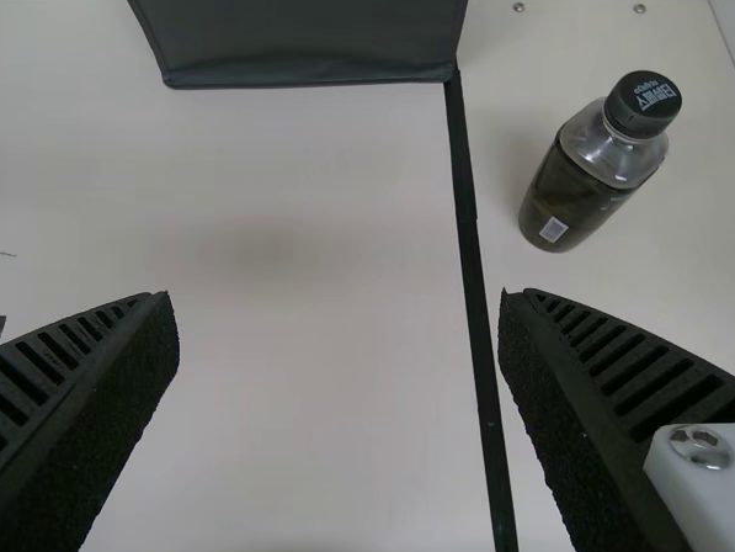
spatial distance the surface at (36, 319) to the bottle at (581, 181): 437 millimetres
the bottle at (581, 181) depth from viewpoint: 331 millimetres
the surface at (313, 153) depth value: 462 millimetres
